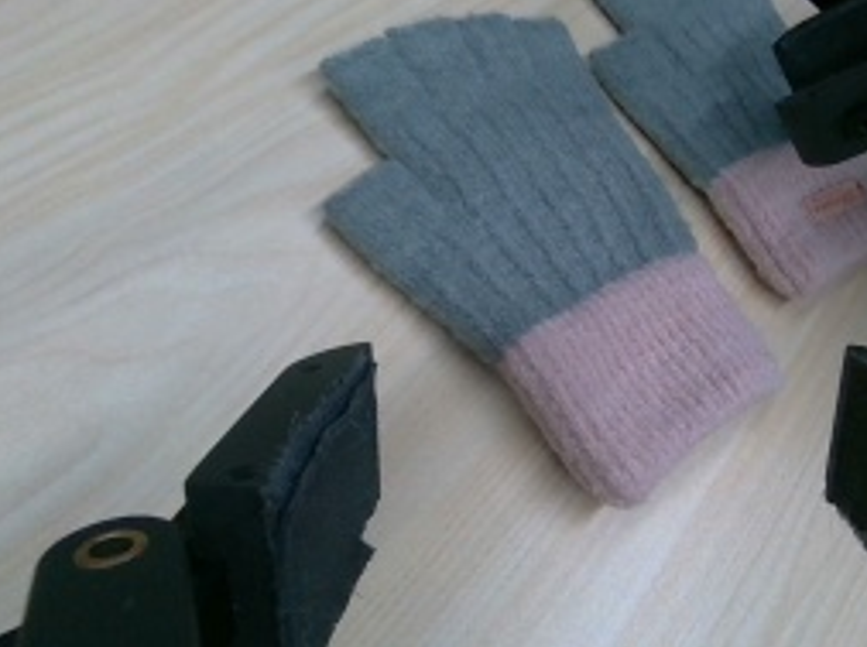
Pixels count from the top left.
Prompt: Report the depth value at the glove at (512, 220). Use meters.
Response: 0.216

